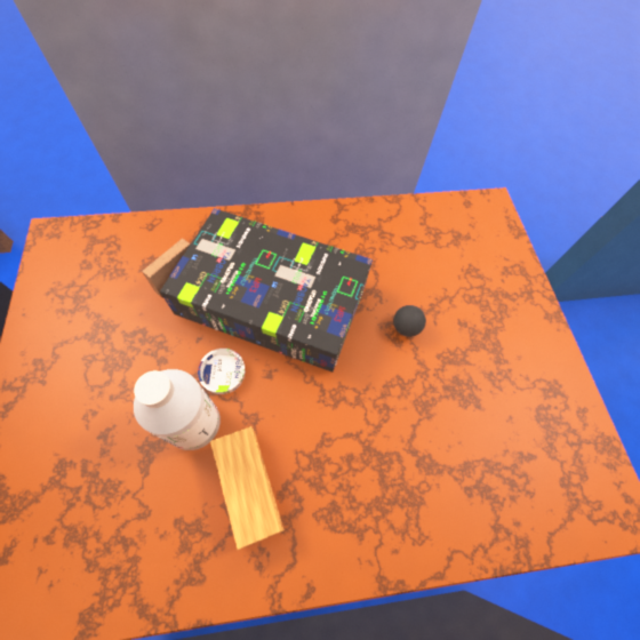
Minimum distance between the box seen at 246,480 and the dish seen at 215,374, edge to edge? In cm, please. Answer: 5.6
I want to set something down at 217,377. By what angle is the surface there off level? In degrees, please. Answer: 0
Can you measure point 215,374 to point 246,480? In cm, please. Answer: 14.2
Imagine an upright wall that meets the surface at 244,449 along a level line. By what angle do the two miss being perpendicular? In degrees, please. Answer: 0
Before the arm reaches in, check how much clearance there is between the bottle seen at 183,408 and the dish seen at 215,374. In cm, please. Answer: 0.9
